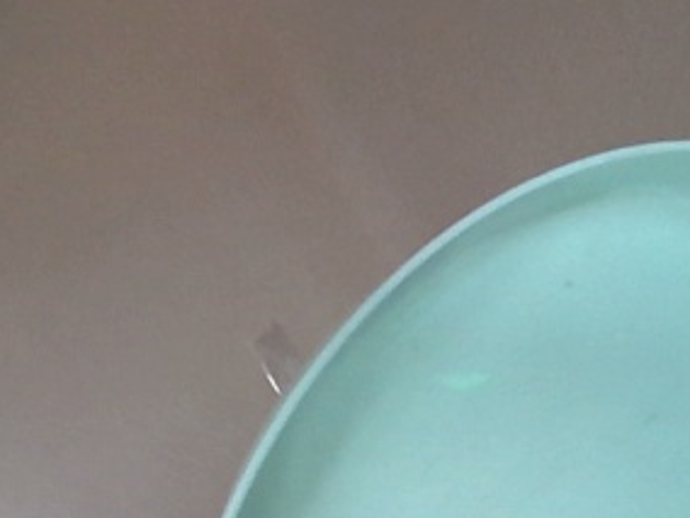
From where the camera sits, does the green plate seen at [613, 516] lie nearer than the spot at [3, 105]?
yes
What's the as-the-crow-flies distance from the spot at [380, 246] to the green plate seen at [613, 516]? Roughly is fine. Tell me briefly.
Around 0.20 metres, point to point.
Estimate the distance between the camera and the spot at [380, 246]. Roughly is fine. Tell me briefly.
0.37 metres, roughly.
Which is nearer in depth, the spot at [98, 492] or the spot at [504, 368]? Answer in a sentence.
That's the spot at [504, 368].
